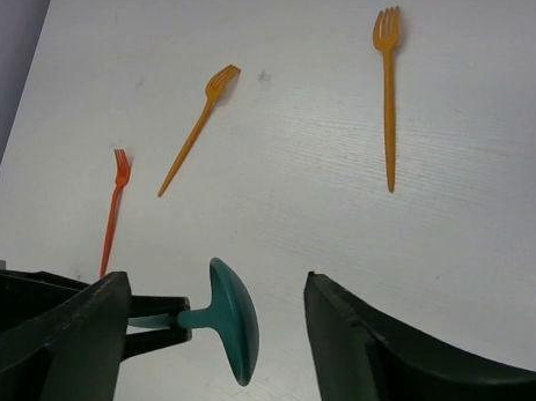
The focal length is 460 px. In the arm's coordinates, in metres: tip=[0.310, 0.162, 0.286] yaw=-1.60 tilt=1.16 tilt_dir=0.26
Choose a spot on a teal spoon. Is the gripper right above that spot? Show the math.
Teal spoon: at (230, 314)
Going straight down, the gripper lands at: (231, 283)
Offset right in the image ≈ 0.000 m
Offset up in the image ≈ -0.011 m
Image right, in the arm's axes = (cos(yaw), sin(yaw)) = (cos(-1.60), sin(-1.60)) = (-0.029, -1.000)
Image up, in the arm's axes = (-sin(yaw), cos(yaw)) = (1.000, -0.029)
Move = offset right × image right + offset up × image up = 0.000 × (-0.029, -1.000) + (-0.011) × (1.000, -0.029) = (-0.011, 0.000) m
Goal = tip + move = (0.310, 0.162) + (-0.011, 0.000) = (0.299, 0.162) m
Length of the move = √((-0.011)² + 0.000²) = 0.011 m
Lined up (within 0.02 m)? 0.011 < 0.02, so yes
